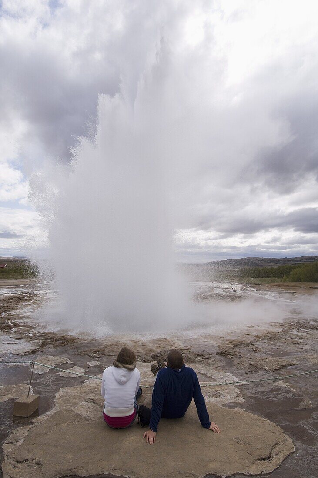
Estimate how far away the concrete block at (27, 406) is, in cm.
359.4
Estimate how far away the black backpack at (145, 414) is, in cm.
327.7
